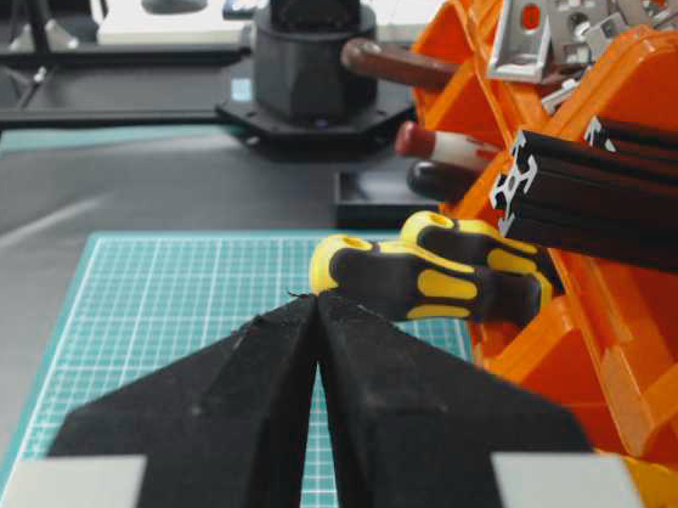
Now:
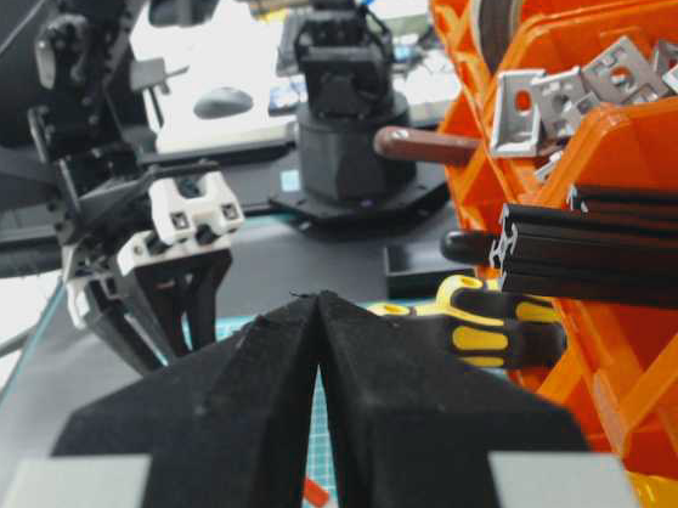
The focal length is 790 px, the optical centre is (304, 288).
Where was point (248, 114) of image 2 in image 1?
[201, 14]
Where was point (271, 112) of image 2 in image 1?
[226, 14]
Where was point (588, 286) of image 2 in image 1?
[612, 241]
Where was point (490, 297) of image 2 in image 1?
[460, 239]
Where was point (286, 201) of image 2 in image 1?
[234, 111]
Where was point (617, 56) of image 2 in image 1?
out of view
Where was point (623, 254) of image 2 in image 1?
[659, 207]
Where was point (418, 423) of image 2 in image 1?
on the gripper
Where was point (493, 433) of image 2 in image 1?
on the gripper
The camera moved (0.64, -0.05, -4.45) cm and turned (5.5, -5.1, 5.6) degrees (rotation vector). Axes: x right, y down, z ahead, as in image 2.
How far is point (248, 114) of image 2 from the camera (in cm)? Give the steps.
Match in image 1: (201, 14)
Lens distortion: small
With the camera's turn undone = (201, 14) rotated by (-5.5, 5.1, -5.6) degrees = (252, 106)
Parallax in y = 106 - 114 = -8 px, too small to triangulate
Estimated depth ≈ 95.2 cm
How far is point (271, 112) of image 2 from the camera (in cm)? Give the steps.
Match in image 1: (226, 14)
Lens distortion: small
With the camera's turn undone = (226, 14) rotated by (-5.5, 5.1, -5.6) degrees = (276, 103)
Parallax in y = 103 - 112 = -9 px, too small to triangulate
Estimated depth ≈ 93.9 cm
